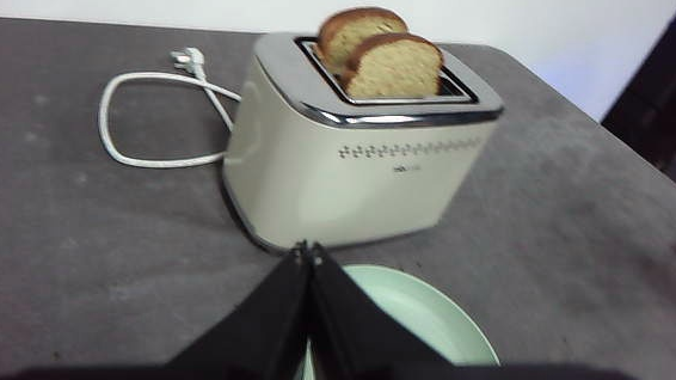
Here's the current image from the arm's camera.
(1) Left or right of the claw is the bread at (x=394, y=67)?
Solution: right
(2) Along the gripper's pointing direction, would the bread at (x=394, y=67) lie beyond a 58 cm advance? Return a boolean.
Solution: false
